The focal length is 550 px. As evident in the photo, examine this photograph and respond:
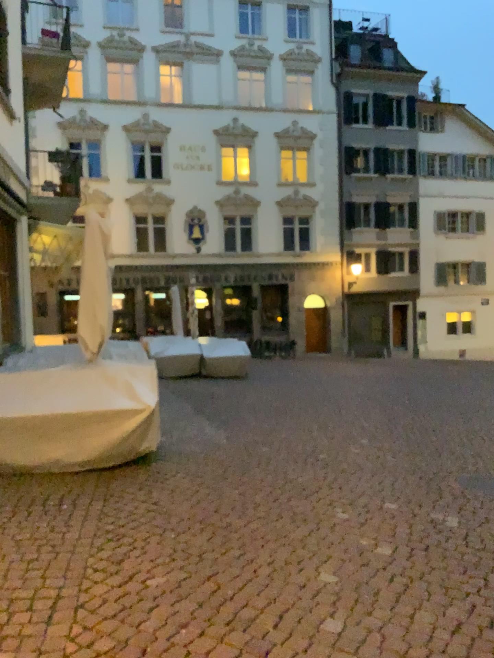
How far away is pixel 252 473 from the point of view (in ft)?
16.1

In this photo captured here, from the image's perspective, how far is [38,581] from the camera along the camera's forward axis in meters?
2.89

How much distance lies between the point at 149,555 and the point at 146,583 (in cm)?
34

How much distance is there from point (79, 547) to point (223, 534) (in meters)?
0.88

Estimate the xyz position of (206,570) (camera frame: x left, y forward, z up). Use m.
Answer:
(0.22, 3.01, -1.36)

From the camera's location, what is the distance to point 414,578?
9.83 ft

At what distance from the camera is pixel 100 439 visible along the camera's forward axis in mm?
4824

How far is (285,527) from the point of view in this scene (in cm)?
370

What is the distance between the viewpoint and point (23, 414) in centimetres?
475

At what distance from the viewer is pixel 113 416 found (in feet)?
16.3

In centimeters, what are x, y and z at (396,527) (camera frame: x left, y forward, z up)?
(-102, 376, -140)

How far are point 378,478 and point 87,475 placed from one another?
2532mm

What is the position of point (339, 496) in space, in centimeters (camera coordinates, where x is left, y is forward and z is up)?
(-74, 439, -139)

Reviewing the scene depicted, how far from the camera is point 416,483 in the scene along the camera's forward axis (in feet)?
15.7

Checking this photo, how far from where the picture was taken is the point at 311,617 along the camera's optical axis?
2.56 metres
